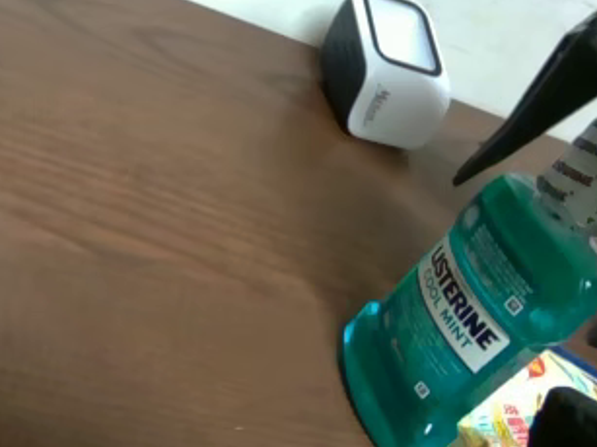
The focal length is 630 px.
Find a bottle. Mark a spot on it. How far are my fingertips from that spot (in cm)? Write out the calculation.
Where the fingertips would meet: at (220, 424), depth ≈ 9.5 cm
Bottle: at (508, 284), depth ≈ 24.2 cm
Forward = object depth − fingertip depth = 24.2 − 9.5 = 14.7 cm
Right of the fingertips ≈ 10.9 cm
Down from the fingertips ≈ -0.1 cm
Total distance = √(forward² + right² + down²) = √(14.7² + 10.9² + (-0.1)²) = 18.3 cm
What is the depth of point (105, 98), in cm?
42.4
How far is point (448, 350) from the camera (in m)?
0.266
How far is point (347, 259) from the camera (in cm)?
40.3
